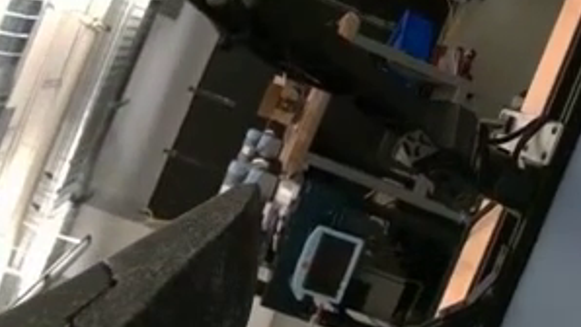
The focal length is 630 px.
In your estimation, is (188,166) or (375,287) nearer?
(375,287)

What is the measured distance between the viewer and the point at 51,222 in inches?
174.36

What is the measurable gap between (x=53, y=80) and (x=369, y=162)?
2.24 meters

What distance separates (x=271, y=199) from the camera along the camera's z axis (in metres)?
2.97

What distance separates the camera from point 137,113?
4548mm

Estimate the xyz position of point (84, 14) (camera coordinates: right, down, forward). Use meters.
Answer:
(-1.294, -0.956, 4.138)

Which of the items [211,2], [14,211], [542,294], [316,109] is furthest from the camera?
[14,211]

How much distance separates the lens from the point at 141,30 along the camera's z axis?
14.039ft

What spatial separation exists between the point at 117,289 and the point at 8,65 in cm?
414.8

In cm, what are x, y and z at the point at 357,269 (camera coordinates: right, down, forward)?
(30.9, 47.0, 287.8)

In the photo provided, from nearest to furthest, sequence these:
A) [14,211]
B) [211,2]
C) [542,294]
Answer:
[211,2], [542,294], [14,211]

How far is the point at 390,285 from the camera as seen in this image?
3.04 metres

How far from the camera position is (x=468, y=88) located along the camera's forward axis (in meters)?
3.24

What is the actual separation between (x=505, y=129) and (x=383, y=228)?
92.92 inches

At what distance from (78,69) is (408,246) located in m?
2.44

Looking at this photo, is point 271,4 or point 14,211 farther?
point 14,211

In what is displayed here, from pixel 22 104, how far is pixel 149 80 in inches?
31.71

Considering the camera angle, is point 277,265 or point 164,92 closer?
point 277,265

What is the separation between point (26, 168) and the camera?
430.5 centimetres

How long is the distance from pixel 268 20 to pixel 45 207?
4.19 meters

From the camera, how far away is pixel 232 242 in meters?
0.09

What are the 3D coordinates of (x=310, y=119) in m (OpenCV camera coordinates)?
(0.099, -0.200, 2.863)

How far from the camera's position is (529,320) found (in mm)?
629
